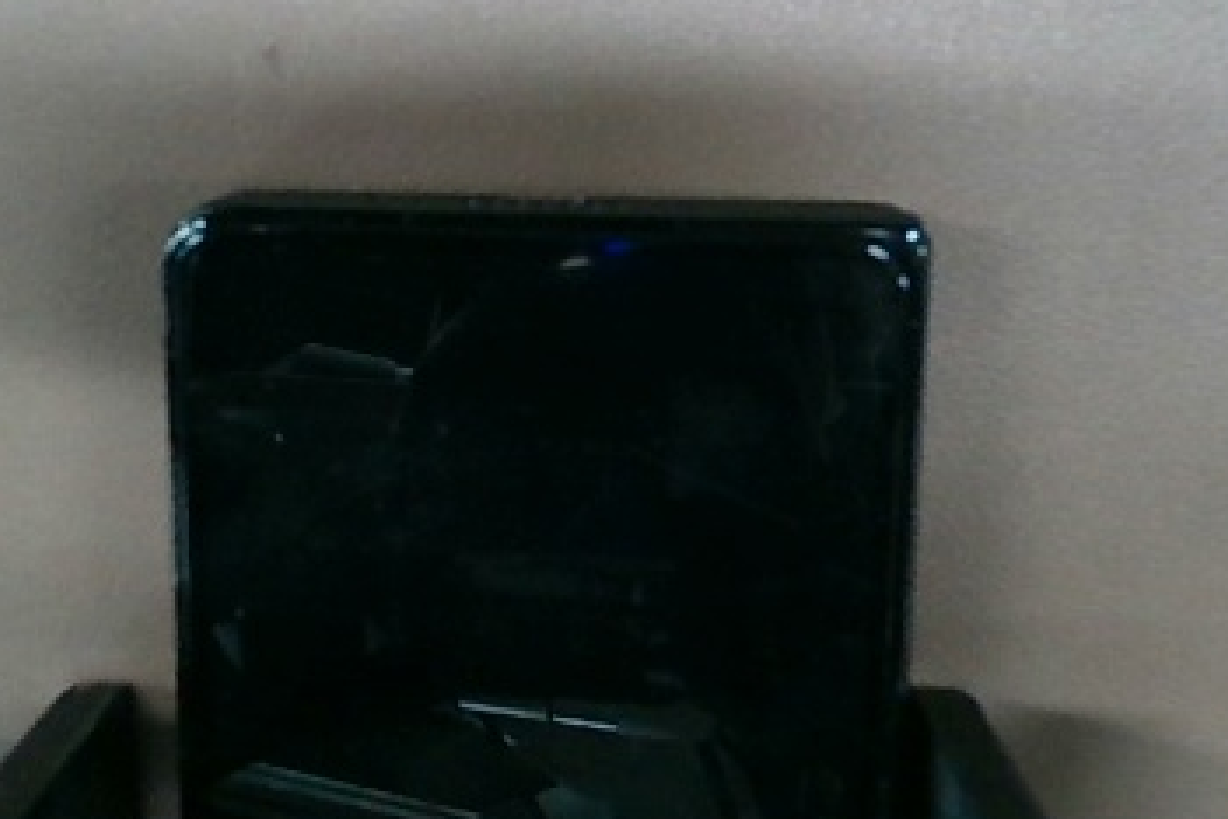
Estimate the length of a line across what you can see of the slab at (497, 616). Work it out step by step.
Physical size ≈ 6.9 cm
Endpoints: (176, 616), (907, 616)
Size in pixels = 907 − 176 = 731 px
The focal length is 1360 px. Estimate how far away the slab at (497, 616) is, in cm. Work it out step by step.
Distance from the camera = focal length × physical size / size in pixels = 1360 × 6.9 / 731 = 12.8 cm
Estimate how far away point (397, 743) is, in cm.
12.8
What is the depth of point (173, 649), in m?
0.140
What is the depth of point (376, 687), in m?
0.128
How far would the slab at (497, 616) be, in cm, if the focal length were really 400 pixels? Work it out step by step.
Distance from the camera = focal length × physical size / size in pixels = 400 × 6.9 / 731 = 3.8 cm
